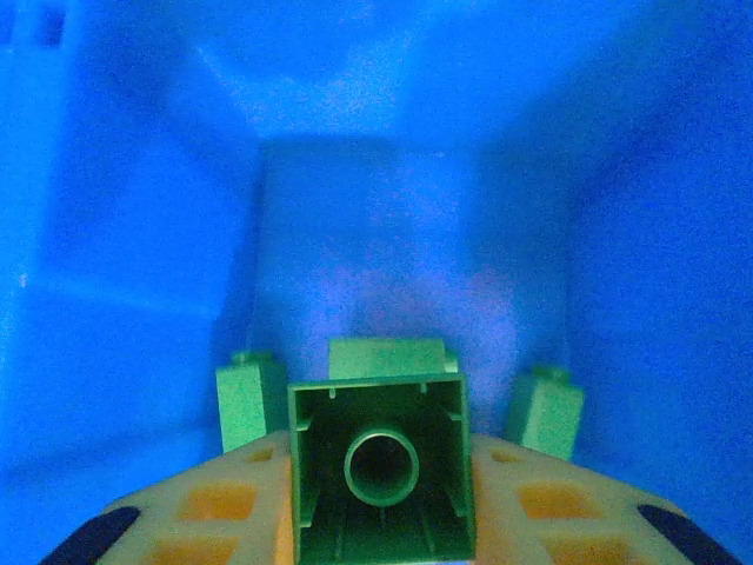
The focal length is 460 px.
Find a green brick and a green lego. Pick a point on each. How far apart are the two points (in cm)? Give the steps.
Green brick: pixel (367, 358), depth ≈ 15.1 cm
Green lego: pixel (545, 406), depth ≈ 14.9 cm
Gap across the image ≈ 6.0 cm
Depth gap = 15.1 - 14.9 = 0.2 cm
Total distance = √(gap across the image² + depth gap²) = √(6.0² + 0.2²) = 6.0 cm
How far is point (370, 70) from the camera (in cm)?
14.3
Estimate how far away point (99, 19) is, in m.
0.101
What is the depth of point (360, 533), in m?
0.082
